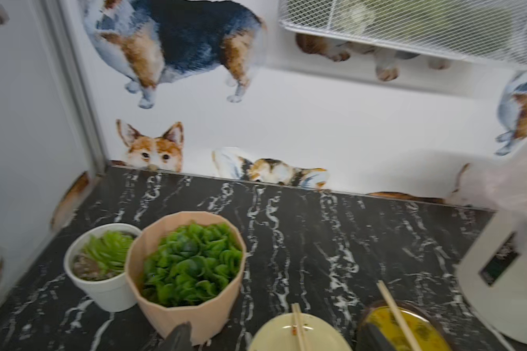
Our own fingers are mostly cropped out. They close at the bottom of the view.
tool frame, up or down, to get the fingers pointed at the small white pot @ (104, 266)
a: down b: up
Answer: a
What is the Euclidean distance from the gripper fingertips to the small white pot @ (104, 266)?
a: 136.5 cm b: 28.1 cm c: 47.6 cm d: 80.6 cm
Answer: b
